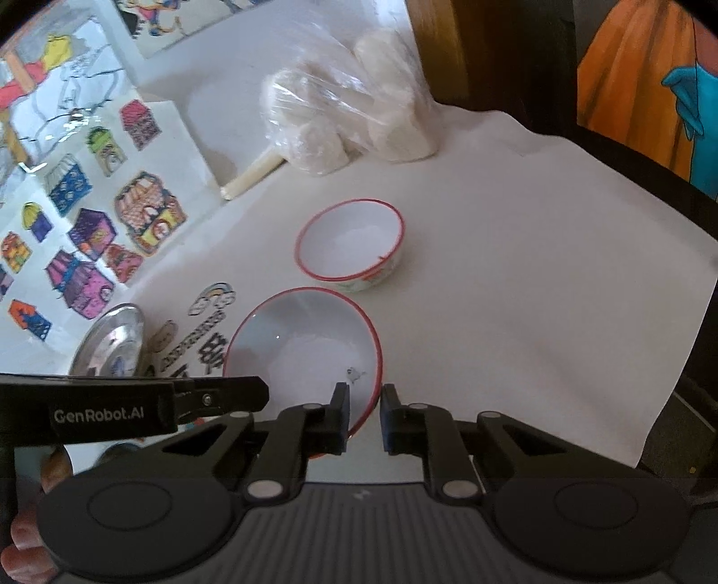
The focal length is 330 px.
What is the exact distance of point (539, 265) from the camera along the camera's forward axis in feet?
0.733

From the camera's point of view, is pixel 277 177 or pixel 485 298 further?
pixel 277 177

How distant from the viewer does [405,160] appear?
0.343 m

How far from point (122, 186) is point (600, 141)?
768mm

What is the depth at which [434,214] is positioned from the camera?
28.7cm

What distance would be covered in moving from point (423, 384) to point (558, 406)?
0.089m

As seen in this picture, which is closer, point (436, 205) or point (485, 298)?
point (485, 298)

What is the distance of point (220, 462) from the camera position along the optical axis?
0.061 m

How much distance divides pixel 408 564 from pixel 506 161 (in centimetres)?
36.2

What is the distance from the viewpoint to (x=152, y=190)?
337 mm

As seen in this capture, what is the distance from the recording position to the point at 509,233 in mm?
249

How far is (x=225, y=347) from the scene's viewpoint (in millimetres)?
267

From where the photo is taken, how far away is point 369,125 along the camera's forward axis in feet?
1.037

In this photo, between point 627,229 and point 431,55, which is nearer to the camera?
point 627,229

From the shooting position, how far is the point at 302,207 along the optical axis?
1.154ft

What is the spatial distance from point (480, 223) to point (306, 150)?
0.709 feet

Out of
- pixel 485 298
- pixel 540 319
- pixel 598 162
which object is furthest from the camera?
pixel 598 162

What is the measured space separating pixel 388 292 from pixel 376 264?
39 millimetres

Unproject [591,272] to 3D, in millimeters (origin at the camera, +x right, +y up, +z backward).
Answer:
(179, 23, -204)

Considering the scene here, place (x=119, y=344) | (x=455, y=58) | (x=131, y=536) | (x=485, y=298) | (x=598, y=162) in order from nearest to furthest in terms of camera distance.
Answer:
(x=131, y=536) < (x=485, y=298) < (x=598, y=162) < (x=119, y=344) < (x=455, y=58)

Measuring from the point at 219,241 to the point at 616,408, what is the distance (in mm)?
416

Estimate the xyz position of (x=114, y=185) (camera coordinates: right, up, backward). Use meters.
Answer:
(-0.300, 0.143, -0.299)

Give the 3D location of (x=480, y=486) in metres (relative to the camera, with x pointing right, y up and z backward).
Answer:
(0.023, -0.035, -0.052)
